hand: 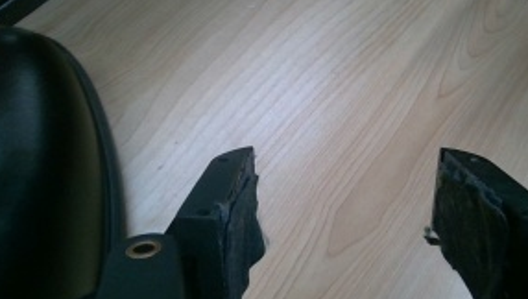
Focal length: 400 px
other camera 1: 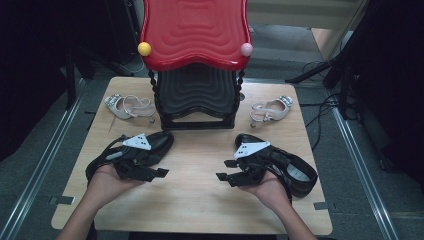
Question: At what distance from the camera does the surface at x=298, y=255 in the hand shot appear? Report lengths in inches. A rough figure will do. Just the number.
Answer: 8

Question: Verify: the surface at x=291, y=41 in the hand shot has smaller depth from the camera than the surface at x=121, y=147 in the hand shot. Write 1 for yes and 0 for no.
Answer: 0

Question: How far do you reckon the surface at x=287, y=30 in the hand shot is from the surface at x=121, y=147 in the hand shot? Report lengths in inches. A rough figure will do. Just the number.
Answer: 5

